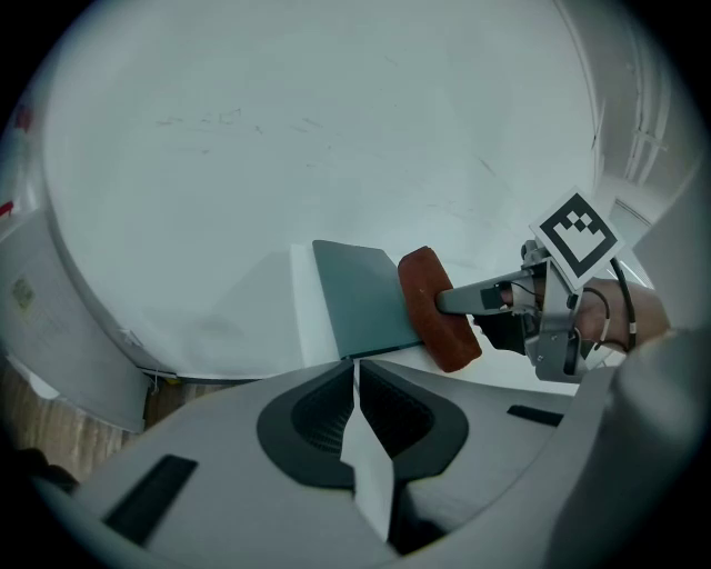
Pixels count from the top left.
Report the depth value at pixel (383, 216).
35.0 centimetres
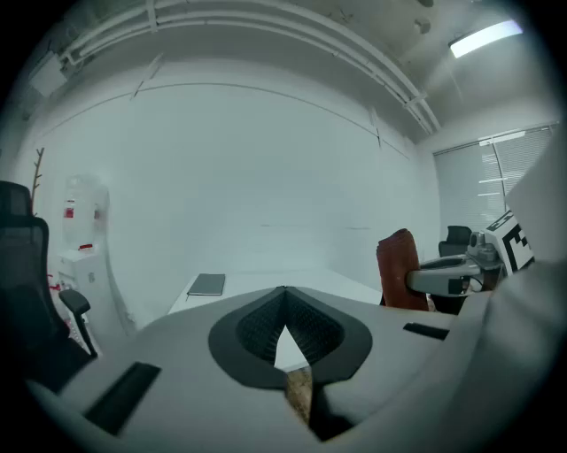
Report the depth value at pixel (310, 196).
98.8 centimetres
